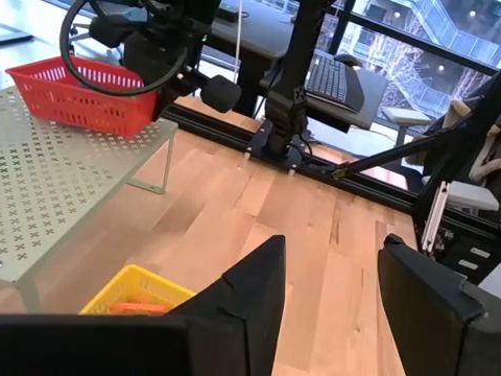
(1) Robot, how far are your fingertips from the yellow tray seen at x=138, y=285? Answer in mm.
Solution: 370 mm
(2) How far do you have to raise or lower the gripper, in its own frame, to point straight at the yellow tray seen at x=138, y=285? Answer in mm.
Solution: down 190 mm
